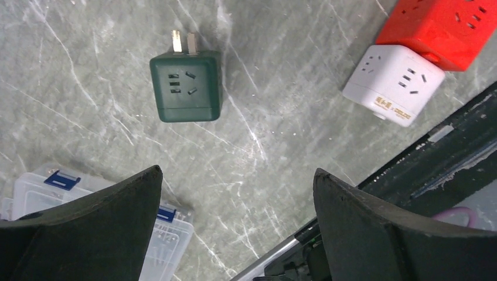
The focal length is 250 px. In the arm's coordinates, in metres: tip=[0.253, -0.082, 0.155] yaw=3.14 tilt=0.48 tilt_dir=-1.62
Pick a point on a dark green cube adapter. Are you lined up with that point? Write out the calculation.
Dark green cube adapter: pixel (185, 72)
Where the gripper would land: (240, 106)
Error right in the image ≈ -0.045 m
Error up in the image ≈ 0.044 m
Image right, in the arm's axes = (cos(yaw), sin(yaw)) = (cos(3.14), sin(3.14)) = (-1.000, 0.002)
Image up, in the arm's axes = (-sin(yaw), cos(yaw)) = (-0.002, -1.000)
Move = error right × image right + error up × image up = -0.045 × (-1.000, 0.002) + 0.044 × (-0.002, -1.000) = (0.045, -0.044) m
New position = tip + move = (0.253, -0.082) + (0.045, -0.044) = (0.298, -0.126) m
Distance to move = √(0.045² + (-0.044)²) = 0.063 m
Lined up (within 0.02 m)? 0.063 ≥ 0.02, so no
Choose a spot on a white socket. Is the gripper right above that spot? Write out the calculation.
White socket: pixel (395, 80)
Where the gripper would land: (240, 106)
Error right in the image ≈ 0.135 m
Error up in the image ≈ 0.039 m
Image right, in the arm's axes = (cos(yaw), sin(yaw)) = (cos(3.14), sin(3.14)) = (-1.000, 0.002)
Image up, in the arm's axes = (-sin(yaw), cos(yaw)) = (-0.002, -1.000)
Move = error right × image right + error up × image up = 0.135 × (-1.000, 0.002) + 0.039 × (-0.002, -1.000) = (-0.135, -0.039) m
New position = tip + move = (0.253, -0.082) + (-0.135, -0.039) = (0.118, -0.121) m
Distance to move = √((-0.135)² + (-0.039)²) = 0.141 m
Lined up (within 0.02 m)? 0.141 ≥ 0.02, so no
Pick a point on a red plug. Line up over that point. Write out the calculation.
Red plug: pixel (444, 28)
Where the gripper would land: (240, 106)
Error right in the image ≈ 0.159 m
Error up in the image ≈ 0.080 m
Image right, in the arm's axes = (cos(yaw), sin(yaw)) = (cos(3.14), sin(3.14)) = (-1.000, 0.002)
Image up, in the arm's axes = (-sin(yaw), cos(yaw)) = (-0.002, -1.000)
Move = error right × image right + error up × image up = 0.159 × (-1.000, 0.002) + 0.080 × (-0.002, -1.000) = (-0.159, -0.080) m
New position = tip + move = (0.253, -0.082) + (-0.159, -0.080) = (0.094, -0.162) m
Distance to move = √((-0.159)² + (-0.080)²) = 0.178 m
Lined up to begin with (within 0.02 m)? 0.178 ≥ 0.02, so no
